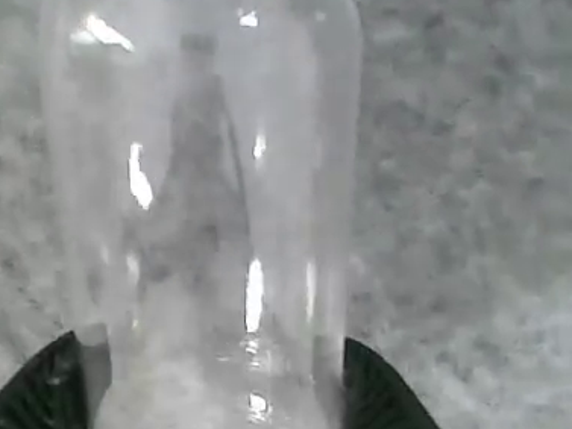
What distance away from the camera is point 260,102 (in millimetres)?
105

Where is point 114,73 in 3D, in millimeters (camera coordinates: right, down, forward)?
(-27, -22, 106)

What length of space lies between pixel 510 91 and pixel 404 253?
3.3 cm

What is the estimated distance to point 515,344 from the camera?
0.428 ft

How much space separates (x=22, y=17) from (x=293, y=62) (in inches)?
1.85

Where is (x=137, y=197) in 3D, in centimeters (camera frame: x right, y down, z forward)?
(-2.5, -0.3, 11.3)

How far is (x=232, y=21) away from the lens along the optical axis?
0.10 metres

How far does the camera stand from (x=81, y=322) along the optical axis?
140 mm

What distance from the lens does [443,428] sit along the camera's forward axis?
14.1 cm

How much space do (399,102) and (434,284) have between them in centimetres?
3.5

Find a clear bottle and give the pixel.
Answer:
(199, 153)

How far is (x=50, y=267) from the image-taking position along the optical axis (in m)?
0.14

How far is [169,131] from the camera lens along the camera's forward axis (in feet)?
0.35

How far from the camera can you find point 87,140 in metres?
0.11

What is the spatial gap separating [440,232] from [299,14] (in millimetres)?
46
